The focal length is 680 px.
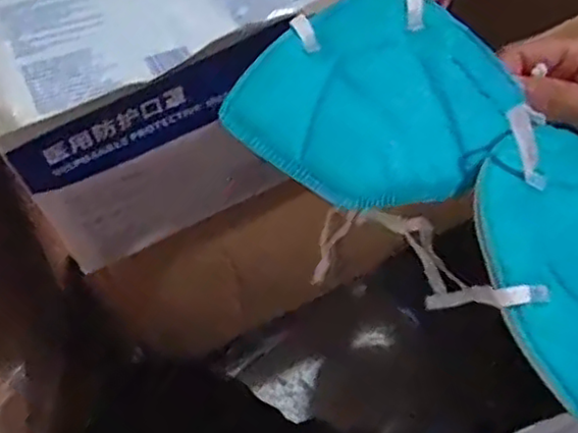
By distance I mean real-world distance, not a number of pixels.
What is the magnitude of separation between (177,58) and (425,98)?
0.134 m

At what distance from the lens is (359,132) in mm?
308

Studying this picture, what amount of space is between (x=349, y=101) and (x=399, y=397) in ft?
2.495

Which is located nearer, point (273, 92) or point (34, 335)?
point (273, 92)

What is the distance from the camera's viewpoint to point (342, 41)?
32.3 centimetres

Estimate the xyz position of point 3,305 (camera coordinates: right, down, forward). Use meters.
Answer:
(-0.226, 0.070, 0.527)

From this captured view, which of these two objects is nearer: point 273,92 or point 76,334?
point 273,92

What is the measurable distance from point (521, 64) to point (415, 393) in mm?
731

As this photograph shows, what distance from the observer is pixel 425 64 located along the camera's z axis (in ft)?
1.065

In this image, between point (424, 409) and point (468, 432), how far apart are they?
6.5cm

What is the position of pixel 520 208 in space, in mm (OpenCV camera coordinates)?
(99, -4, 301)

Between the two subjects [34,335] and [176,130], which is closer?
[176,130]

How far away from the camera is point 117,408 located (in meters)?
0.542

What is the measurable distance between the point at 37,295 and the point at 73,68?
0.836ft

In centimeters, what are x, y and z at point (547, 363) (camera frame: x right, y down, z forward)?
(10.5, 6.0, 28.9)

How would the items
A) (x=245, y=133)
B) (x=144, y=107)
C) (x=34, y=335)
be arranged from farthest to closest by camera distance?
(x=34, y=335) > (x=144, y=107) > (x=245, y=133)

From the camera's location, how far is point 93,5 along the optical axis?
0.370m

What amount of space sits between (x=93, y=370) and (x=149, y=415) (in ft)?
0.190

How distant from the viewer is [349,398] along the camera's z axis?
3.250 ft

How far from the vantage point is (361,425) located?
987 millimetres

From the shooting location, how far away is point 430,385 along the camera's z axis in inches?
39.11

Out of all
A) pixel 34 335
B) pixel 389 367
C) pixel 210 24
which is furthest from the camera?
pixel 389 367

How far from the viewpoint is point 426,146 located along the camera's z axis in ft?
1.026
